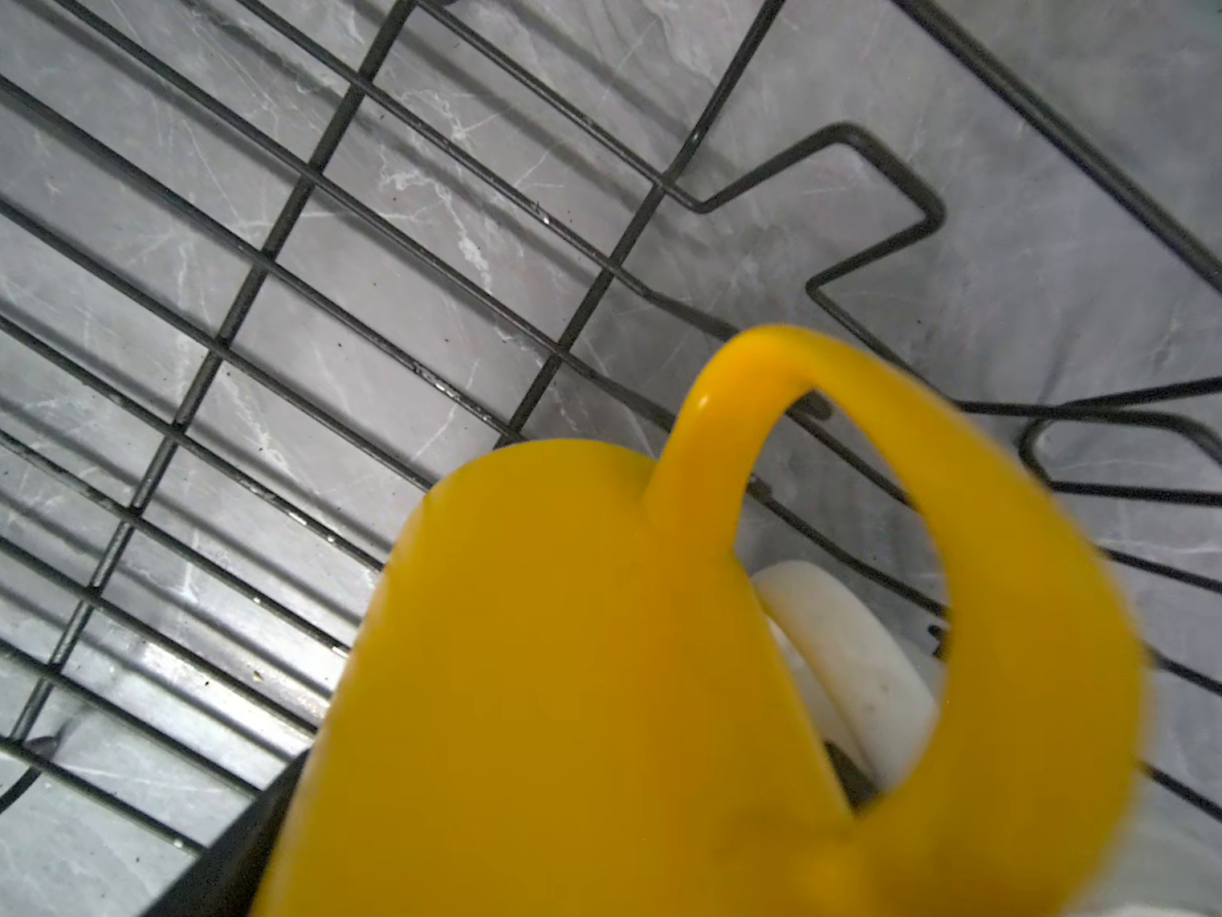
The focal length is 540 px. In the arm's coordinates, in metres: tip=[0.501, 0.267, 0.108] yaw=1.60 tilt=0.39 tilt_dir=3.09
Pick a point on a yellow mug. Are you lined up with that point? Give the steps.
Yellow mug: pixel (697, 834)
Going straight down, the gripper lands at: (548, 606)
Offset right in the picture ≈ 0.013 m
Offset up in the picture ≈ 0.017 m (measured in the arm's xy plane; from this camera angle, the point appears below the landing spot)
Picture right, in the arm's axes = (cos(yaw), sin(yaw)) = (cos(1.60), sin(1.60)) = (-0.029, 1.000)
Picture up, in the arm's axes = (-sin(yaw), cos(yaw)) = (-1.000, -0.029)
Move = offset right × picture right + offset up × picture up = 0.013 × (-0.029, 1.000) + 0.017 × (-1.000, -0.029) = (-0.017, 0.013) m
New position = tip + move = (0.501, 0.267) + (-0.017, 0.013) = (0.484, 0.280) m
Length of the move = √((-0.017)² + 0.013²) = 0.021 m
Lined up (within 0.02 m)? 0.021 ≥ 0.02, so no
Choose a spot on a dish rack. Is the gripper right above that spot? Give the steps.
Dish rack: pixel (290, 697)
Going straight down, the gripper lands at: (548, 606)
Offset right in the picture ≈ -0.086 m
Offset up in the picture ≈ -0.028 m
Picture right, in the arm's axes = (cos(yaw), sin(yaw)) = (cos(1.60), sin(1.60)) = (-0.029, 1.000)
Picture up, in the arm's axes = (-sin(yaw), cos(yaw)) = (-1.000, -0.029)
Move = offset right × picture right + offset up × picture up = -0.086 × (-0.029, 1.000) + (-0.028) × (-1.000, -0.029) = (0.030, -0.085) m
New position = tip + move = (0.501, 0.267) + (0.030, -0.085) = (0.531, 0.182) m
Length of the move = √(0.030² + (-0.085)²) = 0.090 m
Lined up (within 0.02 m)? 0.090 ≥ 0.02, so no
